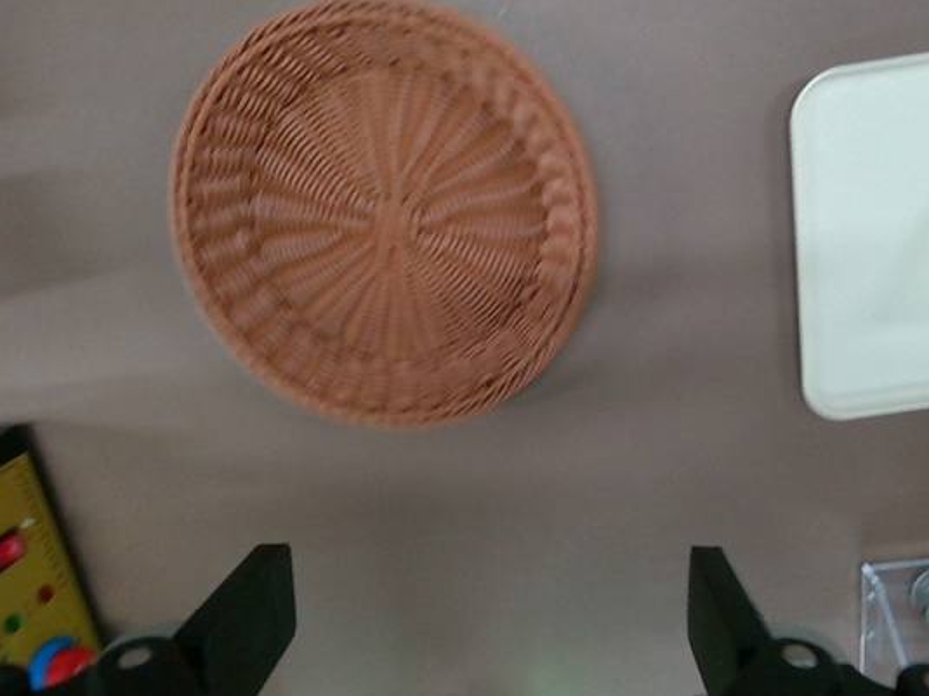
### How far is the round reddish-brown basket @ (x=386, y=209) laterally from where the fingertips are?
10 cm left

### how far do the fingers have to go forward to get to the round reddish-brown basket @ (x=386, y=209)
35 cm

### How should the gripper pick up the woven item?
Grip it gently by its rim so the weave isn't crushed.

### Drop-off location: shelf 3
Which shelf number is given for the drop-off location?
The drop-off location is shelf 3.

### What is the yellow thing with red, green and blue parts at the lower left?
A yellow board or panel with colored parts

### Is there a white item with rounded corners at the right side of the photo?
Yes, a white item with rounded corners is at the right side.

